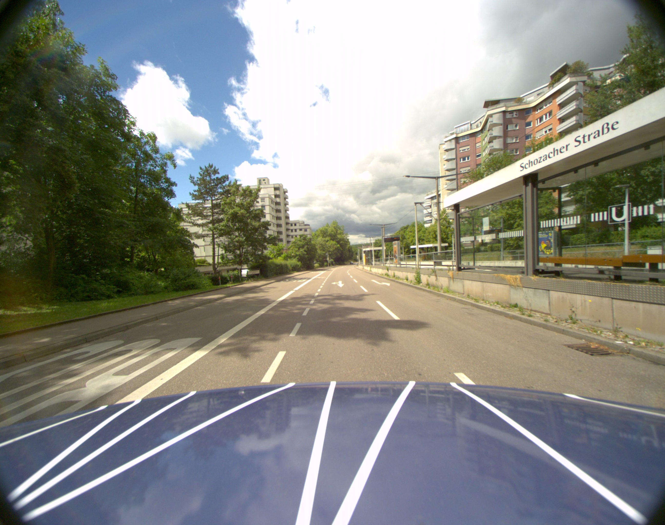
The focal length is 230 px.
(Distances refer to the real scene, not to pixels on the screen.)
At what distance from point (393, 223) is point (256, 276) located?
36433 mm

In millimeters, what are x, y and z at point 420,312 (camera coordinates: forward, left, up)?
(7348, -2716, -1506)

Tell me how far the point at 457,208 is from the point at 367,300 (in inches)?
205

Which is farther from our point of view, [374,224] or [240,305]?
[374,224]

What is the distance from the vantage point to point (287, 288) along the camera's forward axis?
16243 millimetres

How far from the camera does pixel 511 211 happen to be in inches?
1157

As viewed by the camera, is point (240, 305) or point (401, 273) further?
point (401, 273)

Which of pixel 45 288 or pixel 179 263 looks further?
pixel 179 263

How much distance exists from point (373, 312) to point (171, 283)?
15.0m

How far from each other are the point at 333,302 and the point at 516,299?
6096mm

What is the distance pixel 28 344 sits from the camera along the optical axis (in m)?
5.15

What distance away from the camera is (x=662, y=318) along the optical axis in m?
3.49

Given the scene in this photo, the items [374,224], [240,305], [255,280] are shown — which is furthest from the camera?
[374,224]

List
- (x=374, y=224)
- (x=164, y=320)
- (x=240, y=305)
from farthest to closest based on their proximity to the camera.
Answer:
(x=374, y=224) → (x=240, y=305) → (x=164, y=320)

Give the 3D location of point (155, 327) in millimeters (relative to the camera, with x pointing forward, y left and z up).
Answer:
(6778, 5178, -1810)

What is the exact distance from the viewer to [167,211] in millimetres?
18989

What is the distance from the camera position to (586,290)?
4.55 meters

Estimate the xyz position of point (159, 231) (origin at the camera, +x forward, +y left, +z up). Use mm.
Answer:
(18543, 13864, 2646)

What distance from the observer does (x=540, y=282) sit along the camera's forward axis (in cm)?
613

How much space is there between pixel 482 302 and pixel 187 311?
34.0ft

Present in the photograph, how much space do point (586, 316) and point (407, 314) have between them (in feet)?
12.4

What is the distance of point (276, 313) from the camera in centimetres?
798

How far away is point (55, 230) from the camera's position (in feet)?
37.3
